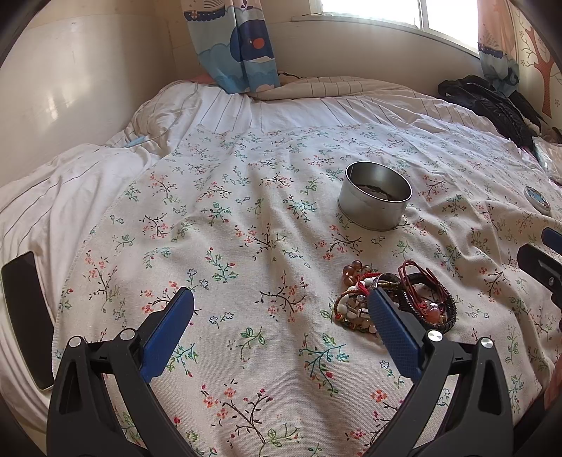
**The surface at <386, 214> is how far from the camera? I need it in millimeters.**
~244 mm

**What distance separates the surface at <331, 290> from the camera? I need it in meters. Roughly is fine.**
~0.21 m

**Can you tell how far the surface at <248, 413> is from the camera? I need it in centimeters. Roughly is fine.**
~11 cm

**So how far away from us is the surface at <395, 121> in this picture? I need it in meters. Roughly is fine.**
~0.57 m

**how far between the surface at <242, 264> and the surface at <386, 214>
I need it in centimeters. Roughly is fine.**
~18 cm

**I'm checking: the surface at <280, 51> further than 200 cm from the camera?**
No

